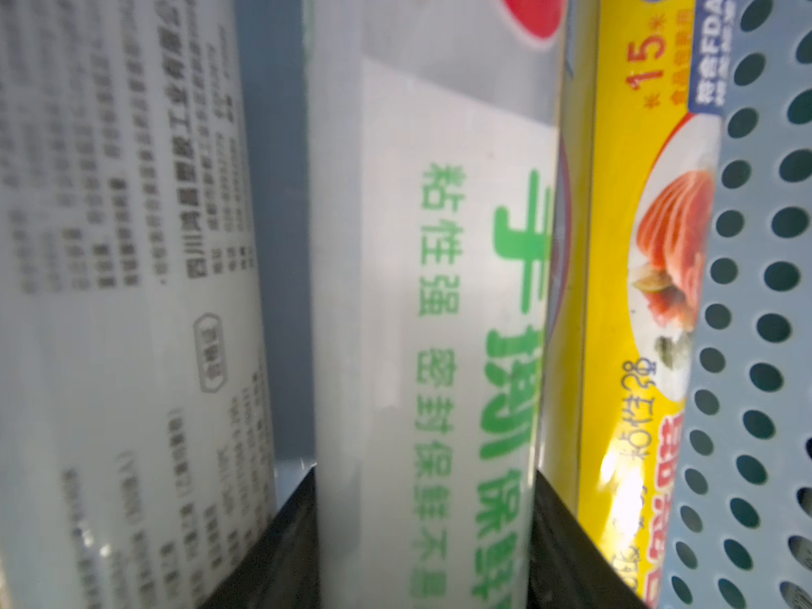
How much should the claw move across and up or down to aim at the slim white cylindrical plastic-wrap roll at <103, 301>? No need to be exact. Spell it out.
five centimetres to the left and six centimetres up

How far into the scene is the slim white cylindrical plastic-wrap roll at <103, 301>, counting from the camera? No need to be exact. Spell it out.
five centimetres

